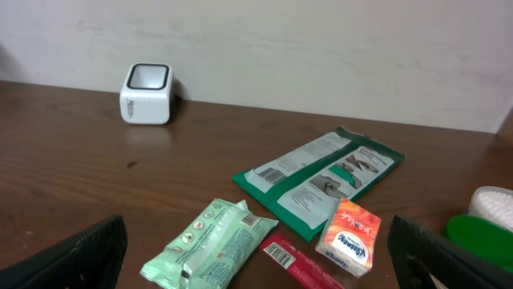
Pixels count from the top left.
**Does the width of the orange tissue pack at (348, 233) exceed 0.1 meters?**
no

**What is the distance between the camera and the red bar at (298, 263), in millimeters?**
Maybe 267 millimeters.

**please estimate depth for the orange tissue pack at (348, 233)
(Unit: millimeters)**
Estimated at 272 millimeters.

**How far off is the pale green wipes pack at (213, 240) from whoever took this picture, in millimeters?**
That's 268 millimeters.

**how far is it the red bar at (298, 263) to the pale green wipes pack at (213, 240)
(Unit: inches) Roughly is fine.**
Just about 4 inches.

